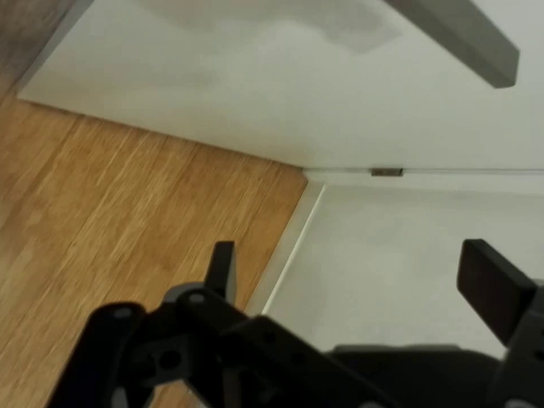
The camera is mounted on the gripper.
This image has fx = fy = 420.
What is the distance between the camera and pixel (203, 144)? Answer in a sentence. From the lens, pixel (203, 144) is about 1.173 m away.
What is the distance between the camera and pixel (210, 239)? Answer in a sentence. From the lens, pixel (210, 239) is about 1.202 m away.
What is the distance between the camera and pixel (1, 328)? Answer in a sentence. From the lens, pixel (1, 328) is about 0.911 m away.
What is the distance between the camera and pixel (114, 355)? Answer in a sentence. From the lens, pixel (114, 355) is about 0.091 m away.
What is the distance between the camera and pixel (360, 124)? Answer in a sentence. From the lens, pixel (360, 124) is about 0.831 m away.
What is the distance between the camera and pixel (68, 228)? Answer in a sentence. From the lens, pixel (68, 228) is about 0.980 m away.
